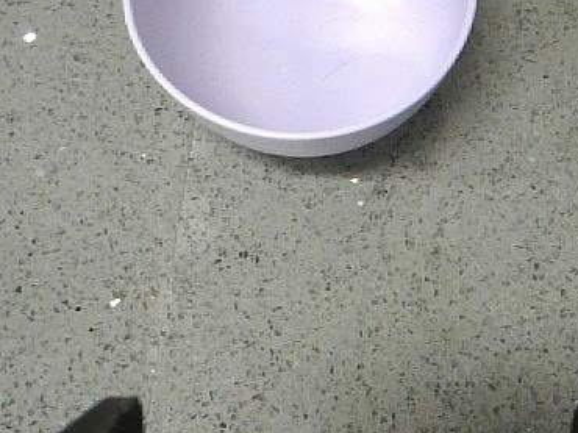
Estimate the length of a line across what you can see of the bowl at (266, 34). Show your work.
Actual size: about 12.3 cm
Opposite edges: (130, 34), (467, 34)
Size in the image = 467 - 130 = 337 px
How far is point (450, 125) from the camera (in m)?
0.337
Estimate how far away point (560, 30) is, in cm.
35.4
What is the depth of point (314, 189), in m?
0.327
